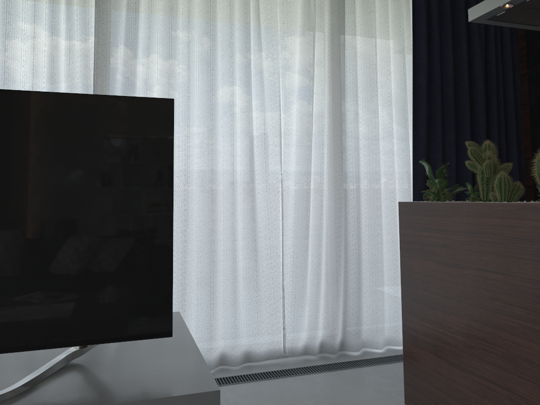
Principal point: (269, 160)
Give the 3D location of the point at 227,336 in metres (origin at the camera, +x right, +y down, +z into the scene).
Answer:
(-0.25, 1.03, 2.74)

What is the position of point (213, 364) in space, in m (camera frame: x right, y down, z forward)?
(-0.32, 1.16, 2.67)

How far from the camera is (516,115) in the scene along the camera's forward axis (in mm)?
3470

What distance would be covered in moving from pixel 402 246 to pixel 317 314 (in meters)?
0.89

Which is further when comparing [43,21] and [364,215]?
[364,215]

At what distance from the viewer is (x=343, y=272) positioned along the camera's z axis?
9.80 ft

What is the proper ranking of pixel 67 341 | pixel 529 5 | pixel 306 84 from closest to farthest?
pixel 67 341 < pixel 529 5 < pixel 306 84

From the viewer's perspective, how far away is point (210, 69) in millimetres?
2770

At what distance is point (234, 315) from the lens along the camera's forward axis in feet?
8.95

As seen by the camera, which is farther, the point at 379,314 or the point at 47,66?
the point at 379,314

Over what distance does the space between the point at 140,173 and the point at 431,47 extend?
8.44 ft

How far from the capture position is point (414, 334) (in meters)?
2.16

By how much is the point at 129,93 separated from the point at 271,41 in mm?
945

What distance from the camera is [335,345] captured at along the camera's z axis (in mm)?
2897

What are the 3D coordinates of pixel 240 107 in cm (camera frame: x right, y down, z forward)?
(-18, -33, 288)

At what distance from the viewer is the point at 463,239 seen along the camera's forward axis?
1865 millimetres

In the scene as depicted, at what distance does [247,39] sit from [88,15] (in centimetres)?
92

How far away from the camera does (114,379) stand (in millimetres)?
1258

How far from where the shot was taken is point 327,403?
2238 millimetres

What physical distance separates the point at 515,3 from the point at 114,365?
2.05 meters

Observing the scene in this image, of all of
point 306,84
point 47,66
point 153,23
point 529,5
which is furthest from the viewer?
point 306,84

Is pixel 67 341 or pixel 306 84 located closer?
pixel 67 341

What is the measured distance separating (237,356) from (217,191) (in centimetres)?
97
